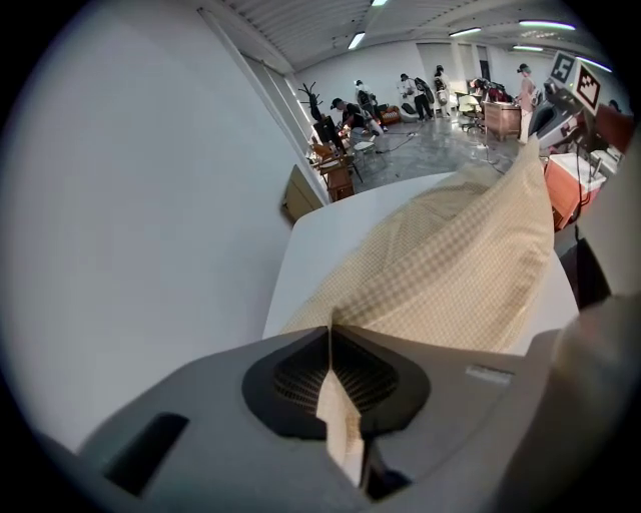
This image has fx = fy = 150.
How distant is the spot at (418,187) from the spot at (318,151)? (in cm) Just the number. 210.6
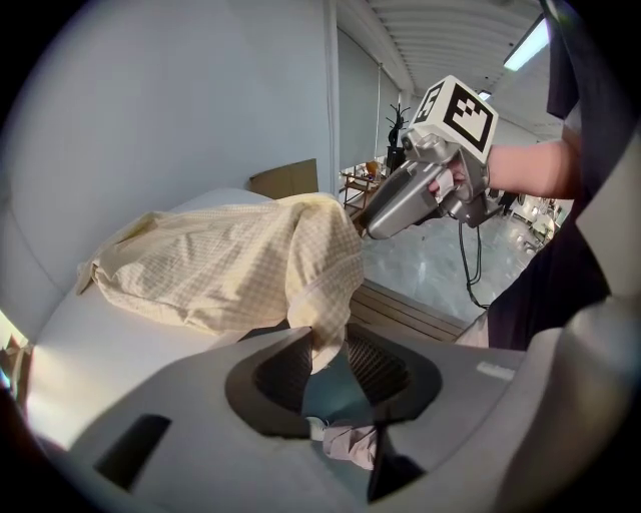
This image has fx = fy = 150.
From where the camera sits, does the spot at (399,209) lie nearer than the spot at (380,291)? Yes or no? yes
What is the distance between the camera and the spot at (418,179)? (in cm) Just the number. 13.0
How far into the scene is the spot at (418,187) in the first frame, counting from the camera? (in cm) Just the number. 34.4
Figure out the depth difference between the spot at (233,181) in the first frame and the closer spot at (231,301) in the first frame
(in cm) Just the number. 12.0
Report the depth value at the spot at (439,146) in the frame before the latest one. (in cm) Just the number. 206.6
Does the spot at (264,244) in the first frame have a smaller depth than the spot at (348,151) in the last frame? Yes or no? yes
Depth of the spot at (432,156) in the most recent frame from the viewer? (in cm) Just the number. 12.0
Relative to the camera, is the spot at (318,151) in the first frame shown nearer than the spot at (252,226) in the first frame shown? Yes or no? no
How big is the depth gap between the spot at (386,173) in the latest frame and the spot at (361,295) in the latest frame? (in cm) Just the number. 109.7
